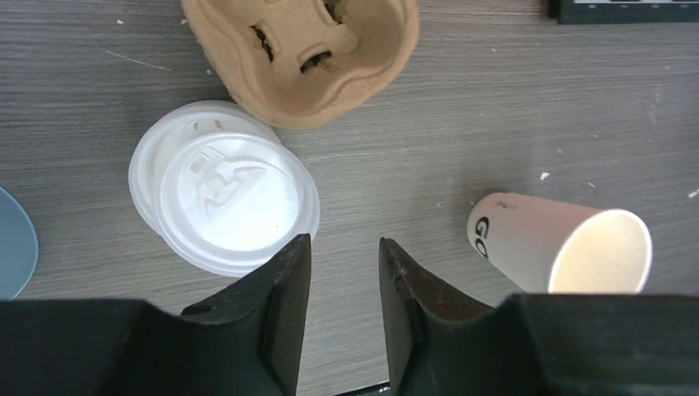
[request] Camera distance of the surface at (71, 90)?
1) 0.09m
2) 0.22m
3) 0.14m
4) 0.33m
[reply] 2
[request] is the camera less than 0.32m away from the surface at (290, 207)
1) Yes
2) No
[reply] 1
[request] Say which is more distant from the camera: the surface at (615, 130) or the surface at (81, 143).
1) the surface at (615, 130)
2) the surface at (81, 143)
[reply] 1
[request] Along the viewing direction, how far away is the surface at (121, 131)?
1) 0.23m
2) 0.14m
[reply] 1
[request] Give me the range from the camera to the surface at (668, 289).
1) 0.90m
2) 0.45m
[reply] 2
